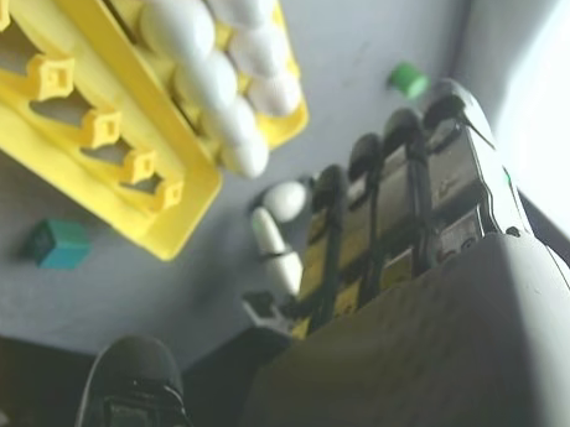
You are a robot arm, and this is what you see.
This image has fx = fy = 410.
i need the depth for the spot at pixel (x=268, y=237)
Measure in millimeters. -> Estimated at 478 millimeters.
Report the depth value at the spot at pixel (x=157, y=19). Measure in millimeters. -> It's 243 millimeters away.
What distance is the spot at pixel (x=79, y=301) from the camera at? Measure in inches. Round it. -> That's 16 inches.
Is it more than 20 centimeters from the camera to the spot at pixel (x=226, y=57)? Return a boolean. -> true
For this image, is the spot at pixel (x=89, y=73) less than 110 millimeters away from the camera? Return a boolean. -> false
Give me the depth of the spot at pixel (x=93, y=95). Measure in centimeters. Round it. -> It's 26 centimeters away.
